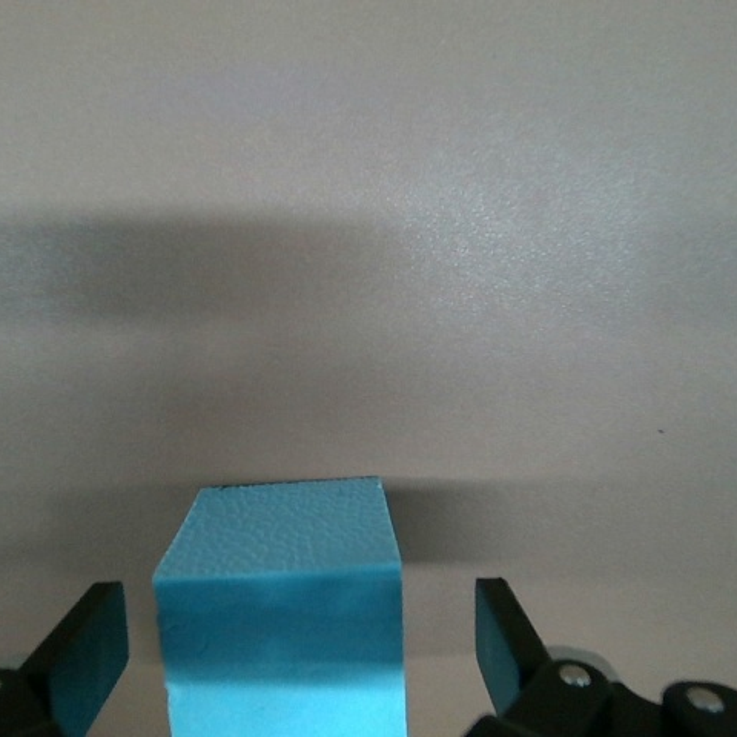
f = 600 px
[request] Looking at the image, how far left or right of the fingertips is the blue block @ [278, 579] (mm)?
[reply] Left by 4mm
